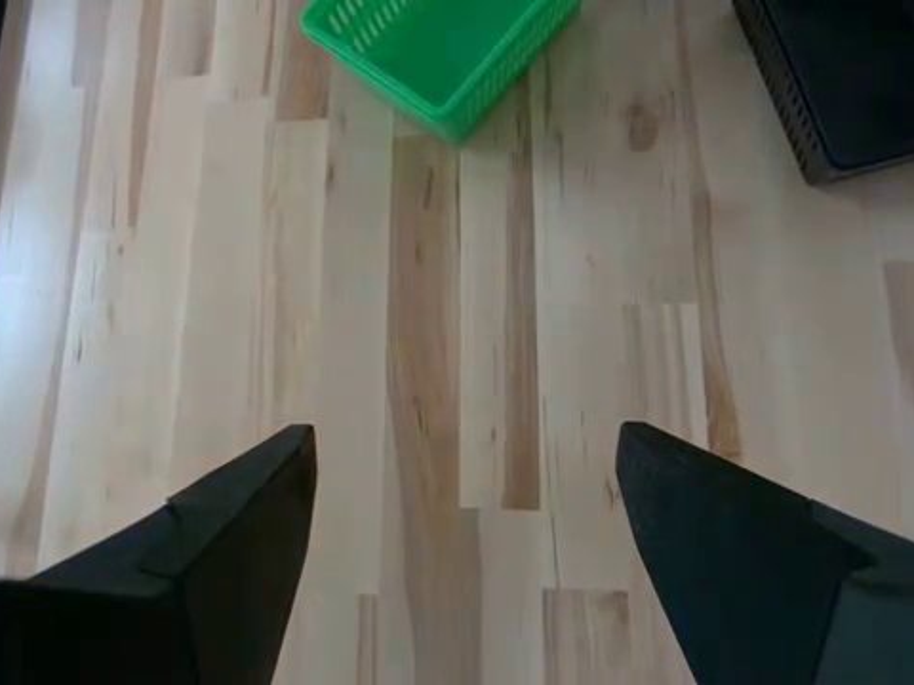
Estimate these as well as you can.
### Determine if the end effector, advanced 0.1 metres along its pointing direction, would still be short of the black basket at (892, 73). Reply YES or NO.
YES

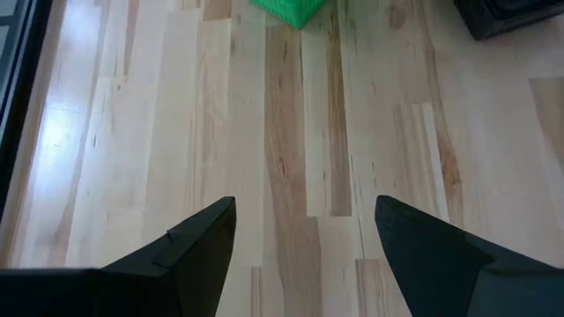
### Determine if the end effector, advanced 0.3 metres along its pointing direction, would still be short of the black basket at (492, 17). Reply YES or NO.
NO

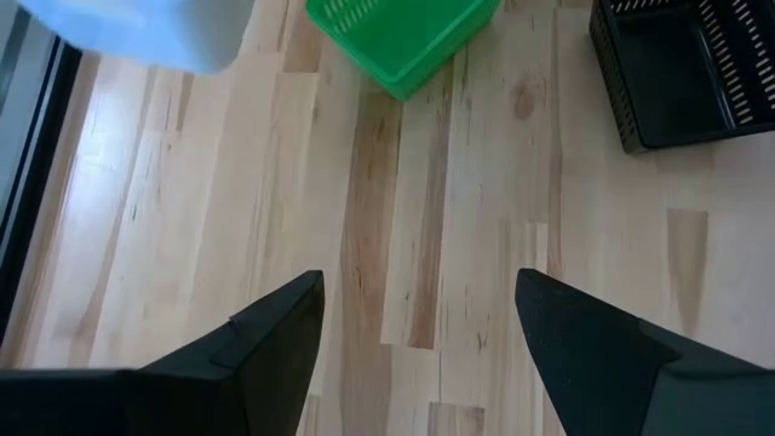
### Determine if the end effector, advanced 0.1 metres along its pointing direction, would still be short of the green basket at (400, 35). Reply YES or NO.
YES

